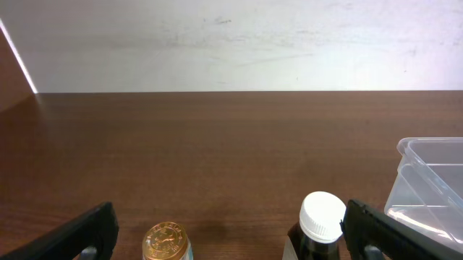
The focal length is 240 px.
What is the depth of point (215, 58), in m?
0.575
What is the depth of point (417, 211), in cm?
22.5
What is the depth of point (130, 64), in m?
0.586
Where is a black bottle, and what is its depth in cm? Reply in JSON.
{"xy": [314, 235], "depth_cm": 15.7}
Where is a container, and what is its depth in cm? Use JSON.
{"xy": [166, 245], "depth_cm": 20.1}
